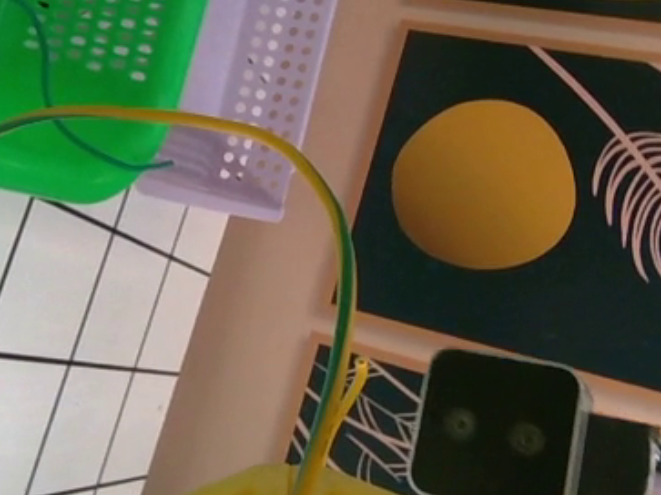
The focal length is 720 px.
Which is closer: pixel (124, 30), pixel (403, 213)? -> pixel (124, 30)
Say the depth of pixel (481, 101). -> 75.0 cm
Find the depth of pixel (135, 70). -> 35.8 cm
